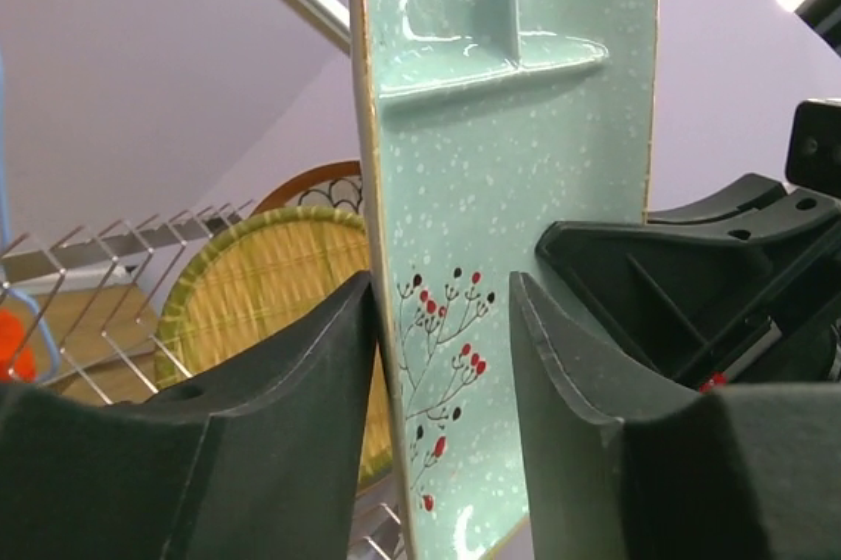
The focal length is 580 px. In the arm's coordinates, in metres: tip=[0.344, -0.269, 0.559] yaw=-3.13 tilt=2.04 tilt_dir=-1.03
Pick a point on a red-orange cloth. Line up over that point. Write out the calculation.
Red-orange cloth: at (6, 324)
Spot straight below the gripper: (404, 323)
Error right in the image ~ -0.126 m
Error up in the image ~ 0.158 m
Image right, in the arm's axes = (cos(yaw), sin(yaw)) = (cos(-3.13), sin(-3.13)) = (-1.000, -0.012)
Image up, in the arm's axes = (-sin(yaw), cos(yaw)) = (0.012, -1.000)
Move = error right * image right + error up * image up = -0.126 * (-1.000, -0.012) + 0.158 * (0.012, -1.000) = (0.128, -0.156) m
New position = tip + move = (0.344, -0.269) + (0.128, -0.156) = (0.472, -0.425) m
Distance to move = sqrt(0.128**2 + (-0.156)**2) = 0.202 m
Already lined up (within 0.02 m)? 0.202 >= 0.02, so no
